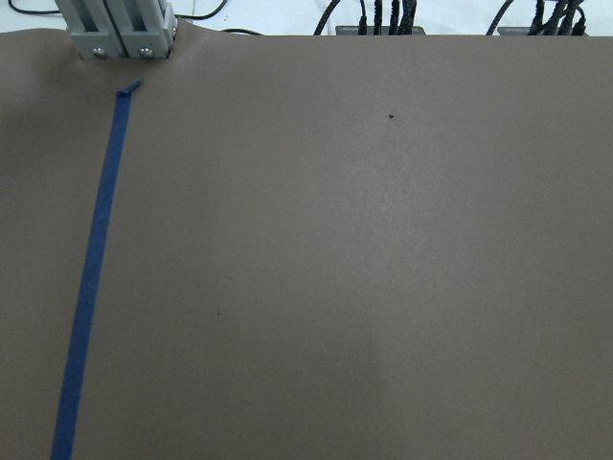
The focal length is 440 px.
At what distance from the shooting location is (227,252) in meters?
0.26

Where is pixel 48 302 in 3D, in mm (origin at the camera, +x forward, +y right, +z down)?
(246, -145, 41)

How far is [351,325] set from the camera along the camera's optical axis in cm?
24.7

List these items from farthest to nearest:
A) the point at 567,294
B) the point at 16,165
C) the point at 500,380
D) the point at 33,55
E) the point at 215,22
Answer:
the point at 215,22 → the point at 33,55 → the point at 16,165 → the point at 567,294 → the point at 500,380

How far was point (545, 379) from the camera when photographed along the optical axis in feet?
0.78

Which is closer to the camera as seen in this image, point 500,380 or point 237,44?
point 500,380

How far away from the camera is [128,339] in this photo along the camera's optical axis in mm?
239

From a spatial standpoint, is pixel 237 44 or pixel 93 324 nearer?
pixel 93 324

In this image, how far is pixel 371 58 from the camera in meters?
0.33

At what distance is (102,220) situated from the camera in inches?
10.58

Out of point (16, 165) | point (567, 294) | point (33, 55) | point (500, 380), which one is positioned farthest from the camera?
point (33, 55)

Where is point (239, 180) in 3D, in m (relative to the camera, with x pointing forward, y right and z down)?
(0.284, -0.043, -0.031)

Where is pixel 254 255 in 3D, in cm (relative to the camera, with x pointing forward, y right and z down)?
(26.3, -3.2, 1.6)

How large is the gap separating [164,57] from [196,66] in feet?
0.08

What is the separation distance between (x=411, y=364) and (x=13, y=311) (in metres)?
0.22

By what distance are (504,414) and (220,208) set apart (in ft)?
0.64

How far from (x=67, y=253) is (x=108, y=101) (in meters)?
0.11

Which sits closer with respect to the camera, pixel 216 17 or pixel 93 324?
pixel 93 324

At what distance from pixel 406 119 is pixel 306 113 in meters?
0.07

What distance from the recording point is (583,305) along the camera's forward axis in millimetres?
256

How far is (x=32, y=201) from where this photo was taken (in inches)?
10.74

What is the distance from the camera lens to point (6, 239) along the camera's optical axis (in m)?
0.26

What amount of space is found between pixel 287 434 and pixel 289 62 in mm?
250
